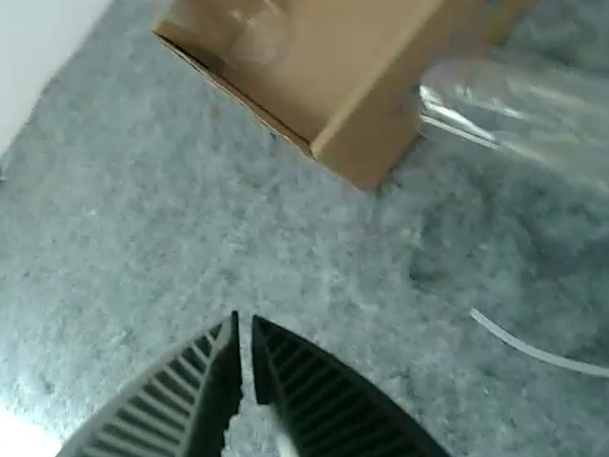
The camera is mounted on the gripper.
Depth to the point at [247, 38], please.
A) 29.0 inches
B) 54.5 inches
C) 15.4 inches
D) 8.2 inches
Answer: C) 15.4 inches
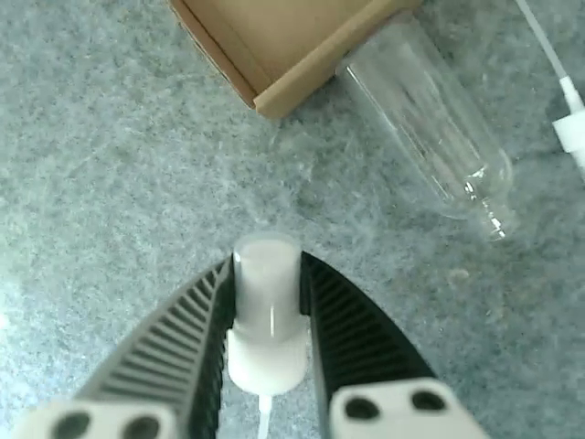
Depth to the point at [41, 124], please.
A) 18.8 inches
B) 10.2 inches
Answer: B) 10.2 inches
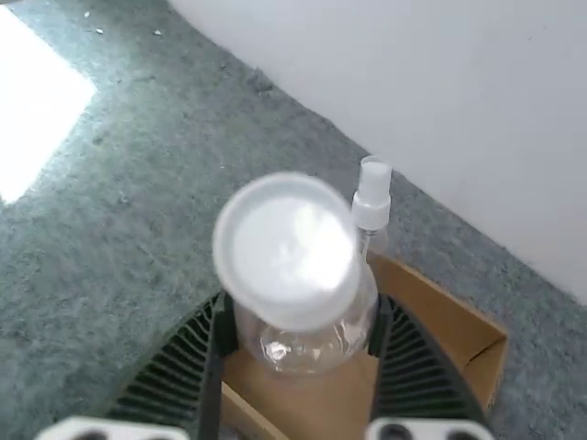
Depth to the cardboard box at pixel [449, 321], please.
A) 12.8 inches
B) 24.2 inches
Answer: A) 12.8 inches
